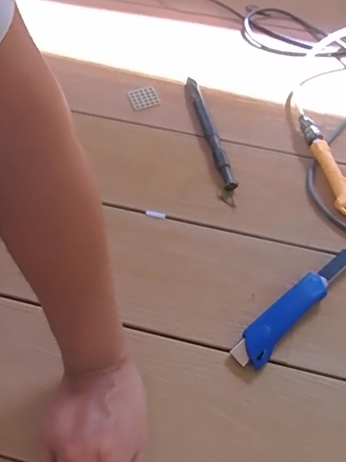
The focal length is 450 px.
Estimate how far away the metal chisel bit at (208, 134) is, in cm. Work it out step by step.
Edges: (188, 77), (232, 191)
Physical span ≈ 17.9 cm
Span in the image = √((232 - 188)² + (191 - 77)²) = 122 px
Distance = focal length × physical span / span in the image = 450 × 17.9 / 122 = 66.0 cm
